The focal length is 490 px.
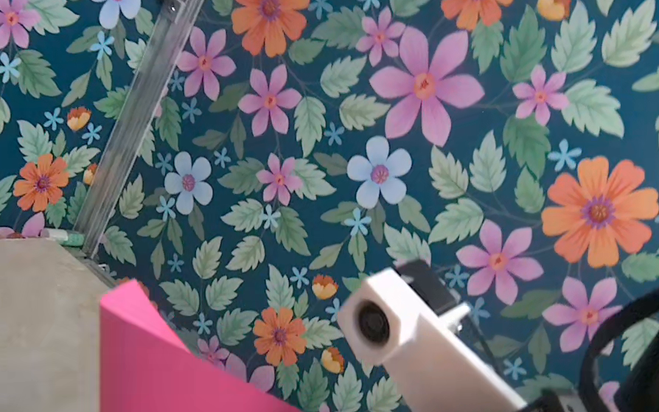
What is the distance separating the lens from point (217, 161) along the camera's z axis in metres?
0.773

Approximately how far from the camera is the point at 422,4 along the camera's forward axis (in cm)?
67.7

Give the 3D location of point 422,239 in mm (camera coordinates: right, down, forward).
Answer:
(126, 47, 682)

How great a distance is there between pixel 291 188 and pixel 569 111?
0.370 meters

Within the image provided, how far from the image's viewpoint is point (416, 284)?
23.0 centimetres

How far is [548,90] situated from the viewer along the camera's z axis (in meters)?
0.629

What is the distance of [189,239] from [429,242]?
1.242 feet

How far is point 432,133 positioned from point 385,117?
67 mm

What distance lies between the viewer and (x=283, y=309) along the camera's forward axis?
2.445 feet

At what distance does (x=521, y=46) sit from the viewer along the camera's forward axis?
0.639 m

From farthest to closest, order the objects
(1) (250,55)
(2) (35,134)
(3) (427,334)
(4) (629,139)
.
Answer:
(1) (250,55), (2) (35,134), (4) (629,139), (3) (427,334)

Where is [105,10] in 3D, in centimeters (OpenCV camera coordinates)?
(-29.2, -23.1, 68.3)

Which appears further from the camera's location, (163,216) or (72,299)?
(163,216)

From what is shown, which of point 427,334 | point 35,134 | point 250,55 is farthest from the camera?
point 250,55

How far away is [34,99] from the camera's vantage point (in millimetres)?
647

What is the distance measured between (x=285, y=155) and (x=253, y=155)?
52mm

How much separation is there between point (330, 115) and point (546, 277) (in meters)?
0.352

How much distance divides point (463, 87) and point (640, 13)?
19.6 cm

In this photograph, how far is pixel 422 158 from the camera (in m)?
0.680

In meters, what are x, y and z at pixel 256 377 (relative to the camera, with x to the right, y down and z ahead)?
(-0.118, 0.260, 0.758)

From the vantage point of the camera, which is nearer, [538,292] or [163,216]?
[538,292]

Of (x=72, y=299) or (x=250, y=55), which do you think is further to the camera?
(x=250, y=55)

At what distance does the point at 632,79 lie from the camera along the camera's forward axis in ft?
1.973
